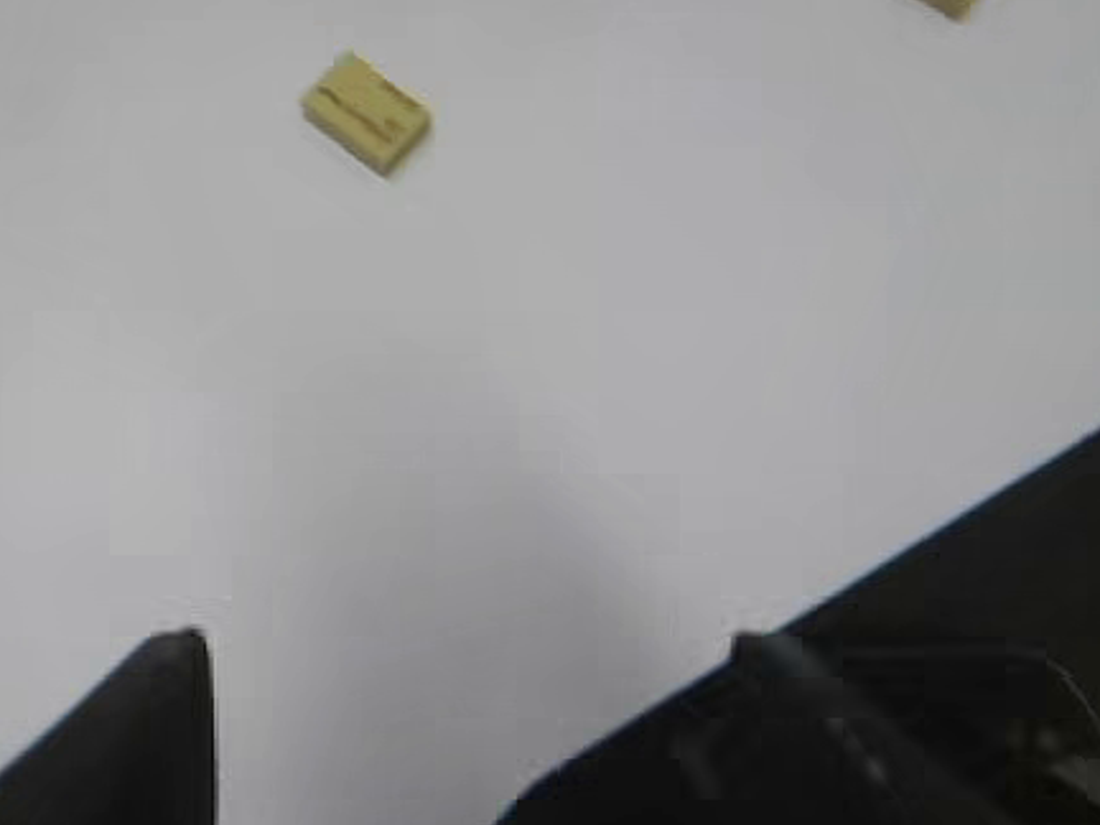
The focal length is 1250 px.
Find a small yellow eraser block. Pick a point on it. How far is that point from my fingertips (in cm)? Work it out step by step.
Where the fingertips would meet: at (464, 758), depth ≈ 12.0 cm
Small yellow eraser block: at (352, 103), depth ≈ 34.9 cm
Ahead = object depth − fingertip depth = 34.9 − 12.0 = 22.9 cm
Right of the fingertips ≈ -2.6 cm
Down from the fingertips ≈ -11.5 cm
Straight-line distance = √(ahead² + right² + down²) = √(22.9² + (-2.6)² + (-11.5)²) = 25.8 cm
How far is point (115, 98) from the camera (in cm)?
35.7
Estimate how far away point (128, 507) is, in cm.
32.5
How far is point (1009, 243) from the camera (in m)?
0.36
